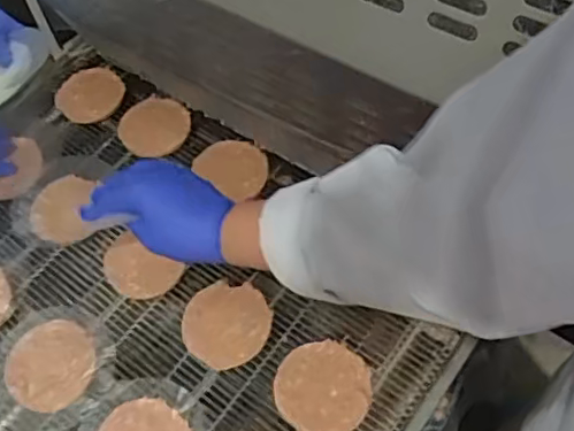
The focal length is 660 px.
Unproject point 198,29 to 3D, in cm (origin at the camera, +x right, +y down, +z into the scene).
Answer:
(-8.3, -17.6, 61.7)

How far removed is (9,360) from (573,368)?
1.688 feet

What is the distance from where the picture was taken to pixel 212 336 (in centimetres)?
63.9

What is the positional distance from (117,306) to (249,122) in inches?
9.03

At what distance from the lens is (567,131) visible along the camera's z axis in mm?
307

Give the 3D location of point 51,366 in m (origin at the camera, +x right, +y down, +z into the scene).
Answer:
(-0.226, 0.144, 0.648)

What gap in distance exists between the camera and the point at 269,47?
0.562 metres

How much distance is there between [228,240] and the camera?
541mm

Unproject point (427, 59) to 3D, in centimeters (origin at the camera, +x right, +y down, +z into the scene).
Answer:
(10.3, -11.5, 47.3)

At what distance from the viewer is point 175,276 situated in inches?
26.46

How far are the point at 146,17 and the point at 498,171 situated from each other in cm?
44.4

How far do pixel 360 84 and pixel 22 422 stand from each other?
0.434m

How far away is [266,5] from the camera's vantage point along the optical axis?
0.538m

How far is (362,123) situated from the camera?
55.2 centimetres

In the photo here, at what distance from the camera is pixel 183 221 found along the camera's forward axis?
55.0cm

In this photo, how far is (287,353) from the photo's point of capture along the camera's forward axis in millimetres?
621

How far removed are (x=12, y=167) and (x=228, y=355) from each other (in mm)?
357

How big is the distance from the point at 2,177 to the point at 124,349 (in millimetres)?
276
